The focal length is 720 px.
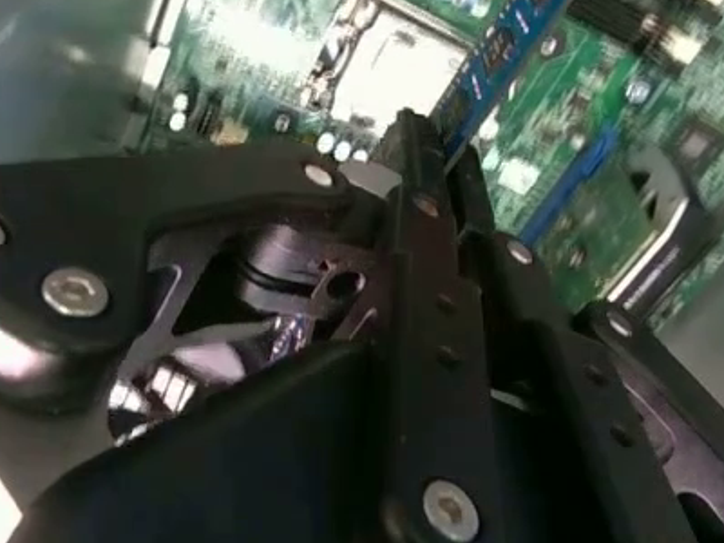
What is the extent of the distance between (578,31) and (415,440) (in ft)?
0.722

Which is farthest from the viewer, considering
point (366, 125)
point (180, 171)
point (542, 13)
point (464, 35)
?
point (366, 125)

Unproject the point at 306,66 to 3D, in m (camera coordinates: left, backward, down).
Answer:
(0.021, -0.268, -0.078)

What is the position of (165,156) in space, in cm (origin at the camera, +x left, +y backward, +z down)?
(2.8, -10.2, -1.6)

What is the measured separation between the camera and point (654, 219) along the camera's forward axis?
22.4 centimetres

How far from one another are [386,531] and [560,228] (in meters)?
0.226

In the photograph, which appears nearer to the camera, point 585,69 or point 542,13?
point 542,13

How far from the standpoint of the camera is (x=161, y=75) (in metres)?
0.277

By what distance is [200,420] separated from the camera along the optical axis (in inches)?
2.86

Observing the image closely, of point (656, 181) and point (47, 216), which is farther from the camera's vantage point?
point (656, 181)

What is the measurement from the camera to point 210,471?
0.068 m

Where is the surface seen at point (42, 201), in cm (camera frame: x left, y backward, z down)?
(3.7, -8.3, -0.8)

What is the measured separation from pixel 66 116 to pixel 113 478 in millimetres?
168

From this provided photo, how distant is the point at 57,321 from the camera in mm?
71

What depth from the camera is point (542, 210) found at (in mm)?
292

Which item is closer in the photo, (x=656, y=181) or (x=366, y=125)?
(x=656, y=181)

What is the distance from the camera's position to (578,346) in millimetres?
101

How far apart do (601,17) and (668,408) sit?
0.180m

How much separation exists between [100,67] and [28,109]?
0.054 meters

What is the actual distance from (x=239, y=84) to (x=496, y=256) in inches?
7.11

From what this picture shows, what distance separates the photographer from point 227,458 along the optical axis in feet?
0.229

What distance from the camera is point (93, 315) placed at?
0.074 meters

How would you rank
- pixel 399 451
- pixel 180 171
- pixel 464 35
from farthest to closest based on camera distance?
1. pixel 464 35
2. pixel 180 171
3. pixel 399 451
